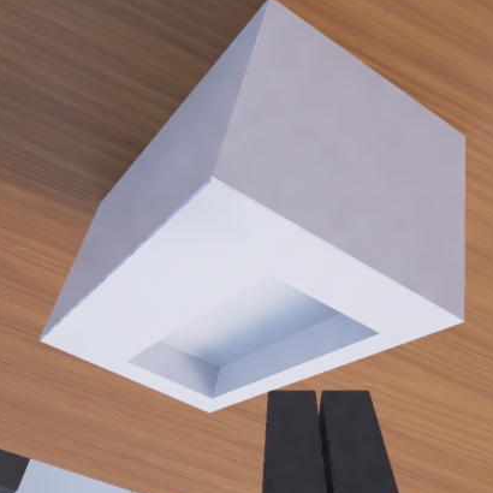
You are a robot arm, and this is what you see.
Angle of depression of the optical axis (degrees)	33
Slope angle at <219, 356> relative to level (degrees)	0
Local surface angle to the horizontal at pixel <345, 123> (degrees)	90
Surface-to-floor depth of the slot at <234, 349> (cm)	1.2
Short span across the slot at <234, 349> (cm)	3.5
